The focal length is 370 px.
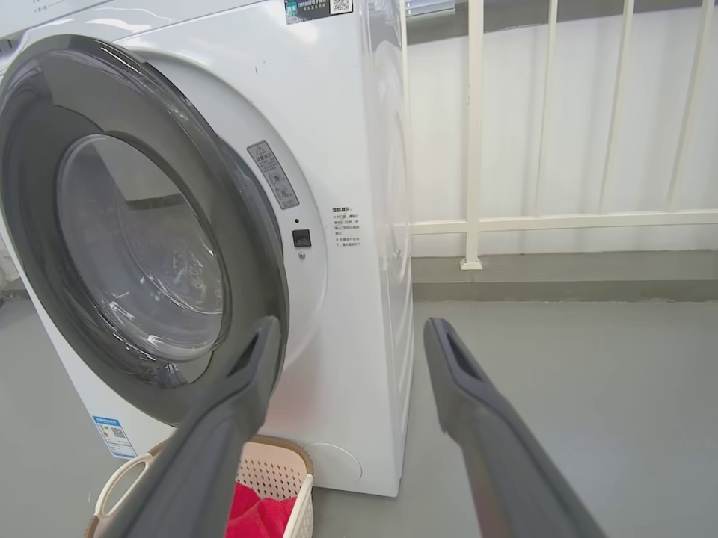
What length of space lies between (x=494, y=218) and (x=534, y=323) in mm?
354

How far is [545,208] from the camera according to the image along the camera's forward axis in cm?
121.9

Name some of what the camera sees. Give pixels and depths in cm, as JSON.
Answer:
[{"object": "small dark latch socket", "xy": [301, 237], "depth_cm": 45.4}]

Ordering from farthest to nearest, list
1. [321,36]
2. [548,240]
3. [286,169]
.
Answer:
[548,240] → [286,169] → [321,36]

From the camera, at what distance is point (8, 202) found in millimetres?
458

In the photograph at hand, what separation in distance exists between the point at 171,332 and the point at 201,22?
0.433 meters

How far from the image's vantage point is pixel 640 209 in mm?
1172

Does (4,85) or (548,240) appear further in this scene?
(548,240)

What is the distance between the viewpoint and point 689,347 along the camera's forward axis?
2.924 ft

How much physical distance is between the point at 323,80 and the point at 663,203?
1.264 m

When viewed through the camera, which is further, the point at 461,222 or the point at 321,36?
the point at 461,222

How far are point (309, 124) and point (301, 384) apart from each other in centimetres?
35.1

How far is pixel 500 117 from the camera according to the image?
1.134 meters

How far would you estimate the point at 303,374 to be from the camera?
1.692ft

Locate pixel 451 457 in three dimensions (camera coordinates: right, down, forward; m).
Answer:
(0.169, 0.346, 0.675)

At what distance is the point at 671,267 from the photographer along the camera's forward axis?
1132mm

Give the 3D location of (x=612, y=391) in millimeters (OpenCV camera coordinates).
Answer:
(538, 262, 792)

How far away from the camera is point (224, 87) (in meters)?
0.390
